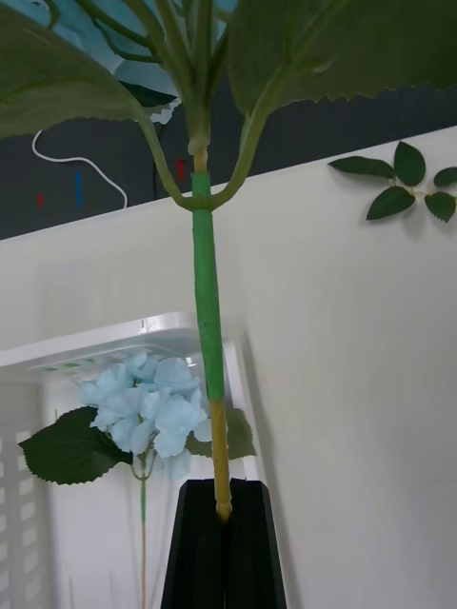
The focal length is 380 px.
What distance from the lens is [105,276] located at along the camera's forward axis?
0.47m

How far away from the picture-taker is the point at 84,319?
18.22 inches

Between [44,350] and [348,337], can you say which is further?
[348,337]

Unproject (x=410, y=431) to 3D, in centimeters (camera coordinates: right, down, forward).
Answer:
(18.7, 12.9, 37.7)

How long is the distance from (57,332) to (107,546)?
250 mm

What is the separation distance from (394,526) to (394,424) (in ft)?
0.32

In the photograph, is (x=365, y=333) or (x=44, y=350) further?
(x=365, y=333)

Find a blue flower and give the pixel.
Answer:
(205, 285)

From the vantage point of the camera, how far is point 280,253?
435 millimetres

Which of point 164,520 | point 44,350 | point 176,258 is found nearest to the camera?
point 44,350

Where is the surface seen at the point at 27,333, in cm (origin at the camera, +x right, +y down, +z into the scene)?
(-25.4, 3.7, 47.3)

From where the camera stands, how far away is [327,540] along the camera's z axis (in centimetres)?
37.1

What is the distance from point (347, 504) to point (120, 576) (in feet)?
0.82

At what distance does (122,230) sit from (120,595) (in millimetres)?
409

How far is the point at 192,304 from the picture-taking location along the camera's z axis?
1.450ft

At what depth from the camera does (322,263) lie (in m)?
0.42

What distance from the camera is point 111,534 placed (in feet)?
1.31

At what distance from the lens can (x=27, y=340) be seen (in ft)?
1.54
